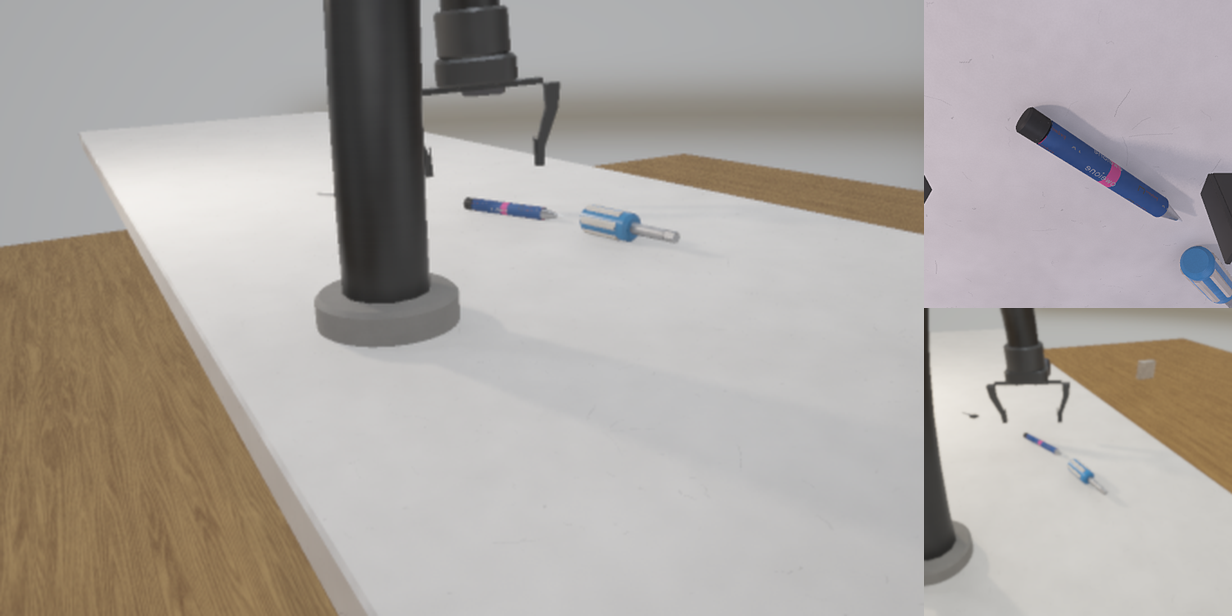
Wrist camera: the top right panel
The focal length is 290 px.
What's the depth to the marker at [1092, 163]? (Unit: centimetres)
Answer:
Close to 13.6 centimetres.
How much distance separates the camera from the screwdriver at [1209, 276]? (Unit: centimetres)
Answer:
It's 18.5 centimetres away.
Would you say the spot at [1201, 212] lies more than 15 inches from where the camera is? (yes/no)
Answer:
no
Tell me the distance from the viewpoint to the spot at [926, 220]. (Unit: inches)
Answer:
Roughly 7.1 inches from the viewpoint.
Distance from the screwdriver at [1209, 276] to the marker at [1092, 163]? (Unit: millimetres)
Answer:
They're about 121 millimetres apart.
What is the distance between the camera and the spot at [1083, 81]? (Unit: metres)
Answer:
It's 0.122 metres away.
